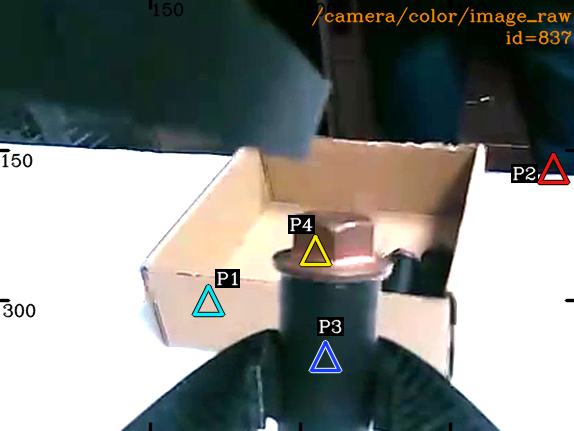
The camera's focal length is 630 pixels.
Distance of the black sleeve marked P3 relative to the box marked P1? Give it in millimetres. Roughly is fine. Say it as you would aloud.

one hundred eighty-five millimetres

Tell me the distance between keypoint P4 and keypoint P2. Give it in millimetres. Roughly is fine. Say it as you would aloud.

one thousand eighty-two millimetres

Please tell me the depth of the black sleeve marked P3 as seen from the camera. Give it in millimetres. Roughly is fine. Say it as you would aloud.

one hundred eighteen millimetres

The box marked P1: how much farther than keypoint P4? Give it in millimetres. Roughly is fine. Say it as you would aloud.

one hundred seventy-nine millimetres

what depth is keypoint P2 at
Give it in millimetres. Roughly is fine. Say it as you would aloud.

one thousand eighty-nine millimetres

